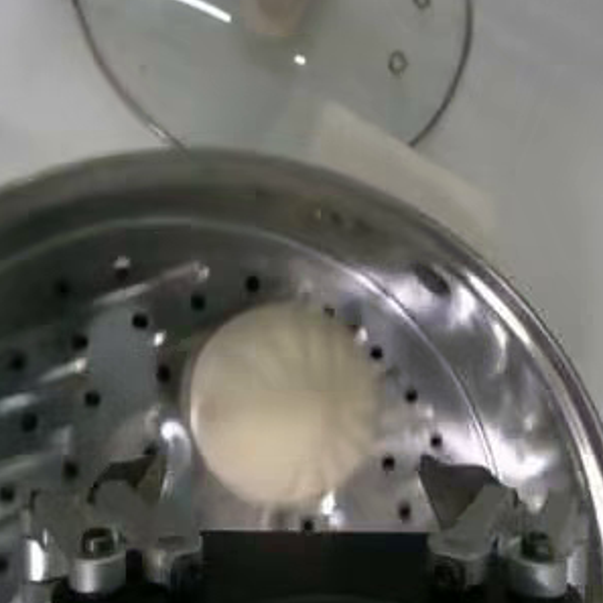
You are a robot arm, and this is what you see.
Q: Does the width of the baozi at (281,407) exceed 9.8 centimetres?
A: no
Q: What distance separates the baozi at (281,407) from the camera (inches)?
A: Looks like 9.2 inches.
